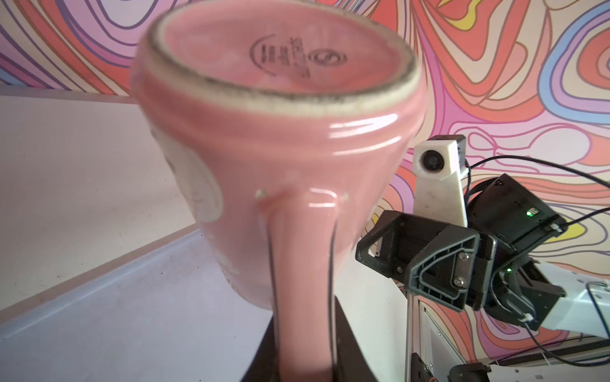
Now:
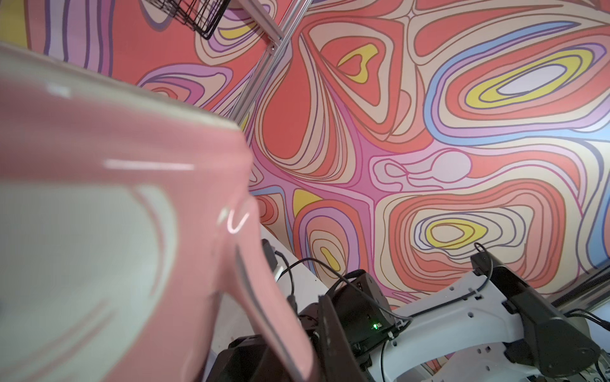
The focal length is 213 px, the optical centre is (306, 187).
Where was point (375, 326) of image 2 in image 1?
moved
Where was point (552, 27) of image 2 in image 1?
out of view
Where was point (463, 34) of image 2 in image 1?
out of view
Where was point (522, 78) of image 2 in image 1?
out of view
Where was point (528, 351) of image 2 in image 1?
moved
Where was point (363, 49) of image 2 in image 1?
out of view
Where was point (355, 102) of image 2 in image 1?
[450, 53]
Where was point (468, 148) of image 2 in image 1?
[592, 127]
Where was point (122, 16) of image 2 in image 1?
out of view
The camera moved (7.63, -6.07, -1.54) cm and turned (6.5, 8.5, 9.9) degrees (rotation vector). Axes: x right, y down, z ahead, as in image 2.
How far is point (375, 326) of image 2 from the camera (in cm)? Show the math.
Same point in image 1: it moved, so can't triangulate
Depth ≈ 23.3 cm
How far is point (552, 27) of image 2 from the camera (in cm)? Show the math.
Same point in image 1: out of view, so can't triangulate
Depth ≈ 46.7 cm
